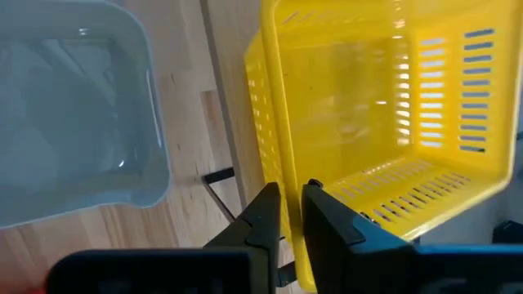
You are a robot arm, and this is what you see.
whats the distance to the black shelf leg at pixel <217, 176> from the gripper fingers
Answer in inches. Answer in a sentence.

The gap from the gripper tips to the black shelf leg at pixel <217, 176> is around 7.9 in.

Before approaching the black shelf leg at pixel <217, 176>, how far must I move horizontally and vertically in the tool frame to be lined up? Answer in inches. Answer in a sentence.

The alignment correction needed for the black shelf leg at pixel <217, 176> in the end effector's frame is 2.6 in to the left and 3.1 in down.

